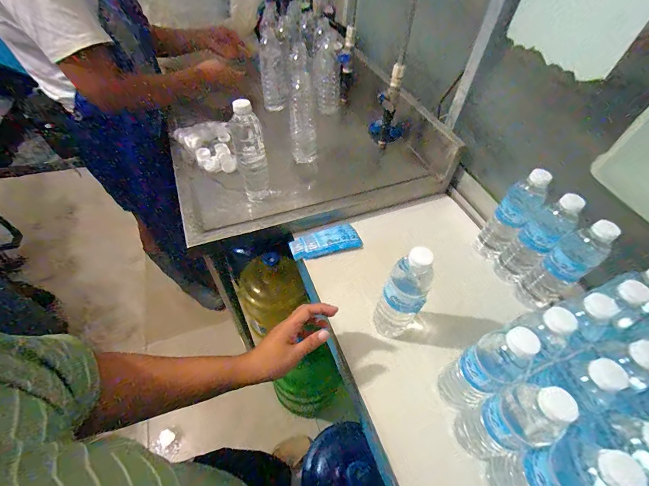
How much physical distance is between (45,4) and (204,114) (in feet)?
1.378

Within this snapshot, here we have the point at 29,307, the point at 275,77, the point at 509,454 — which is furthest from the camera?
the point at 29,307

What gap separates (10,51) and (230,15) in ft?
2.378

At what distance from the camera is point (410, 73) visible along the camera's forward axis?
2.288 feet

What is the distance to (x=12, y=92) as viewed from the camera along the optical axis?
28.28 inches

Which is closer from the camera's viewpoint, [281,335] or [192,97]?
[281,335]

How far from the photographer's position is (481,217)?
74.2cm

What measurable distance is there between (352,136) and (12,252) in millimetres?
1602

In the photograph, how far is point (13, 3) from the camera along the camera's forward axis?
0.549 m

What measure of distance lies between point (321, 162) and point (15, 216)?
1.496m

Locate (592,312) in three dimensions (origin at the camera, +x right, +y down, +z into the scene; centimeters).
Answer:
(32.5, 8.4, 37.2)

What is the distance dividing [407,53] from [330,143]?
25.2 centimetres

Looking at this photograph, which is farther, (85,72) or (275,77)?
(275,77)

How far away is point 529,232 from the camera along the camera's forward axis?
0.553 m

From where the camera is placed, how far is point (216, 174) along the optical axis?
0.747 m

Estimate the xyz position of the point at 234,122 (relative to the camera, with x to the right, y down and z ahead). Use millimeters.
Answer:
(-165, -221, 564)

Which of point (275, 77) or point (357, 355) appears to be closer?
point (357, 355)

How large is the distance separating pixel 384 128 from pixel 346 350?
55.0 cm

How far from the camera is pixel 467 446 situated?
444 mm

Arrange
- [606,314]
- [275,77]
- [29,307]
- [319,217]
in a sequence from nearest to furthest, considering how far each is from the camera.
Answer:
[606,314] < [319,217] < [275,77] < [29,307]

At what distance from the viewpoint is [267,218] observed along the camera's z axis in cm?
65.0

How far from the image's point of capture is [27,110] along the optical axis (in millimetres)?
750

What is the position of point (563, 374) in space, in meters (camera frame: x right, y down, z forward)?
(0.276, 0.152, 0.356)
